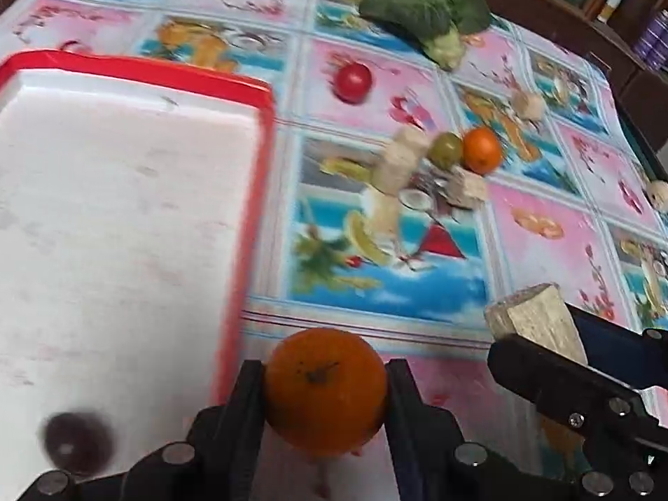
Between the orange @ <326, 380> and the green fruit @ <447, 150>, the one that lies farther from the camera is the green fruit.
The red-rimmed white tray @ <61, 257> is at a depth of 18.4 cm.
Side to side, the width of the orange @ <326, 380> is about 2.9 cm.
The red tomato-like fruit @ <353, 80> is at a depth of 29.9 cm.
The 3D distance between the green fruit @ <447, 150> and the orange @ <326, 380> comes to 23.1 cm.
